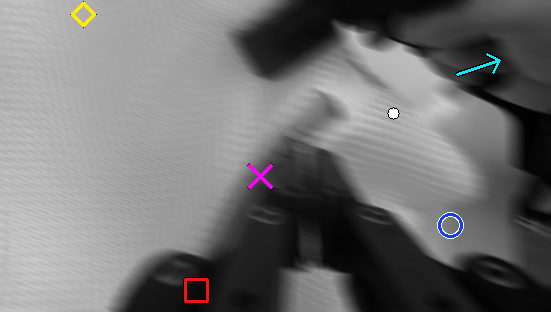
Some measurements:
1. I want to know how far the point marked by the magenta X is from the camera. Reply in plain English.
Maybe 13.1 cm.
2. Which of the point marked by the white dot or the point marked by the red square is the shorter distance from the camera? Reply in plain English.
The point marked by the red square, I think.
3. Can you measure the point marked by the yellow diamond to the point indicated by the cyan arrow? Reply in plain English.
I get 22.9 cm.
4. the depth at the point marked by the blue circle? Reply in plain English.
The point marked by the blue circle sits about 23.3 cm away.
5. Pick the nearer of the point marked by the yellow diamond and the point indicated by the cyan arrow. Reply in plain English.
The point indicated by the cyan arrow is closer.
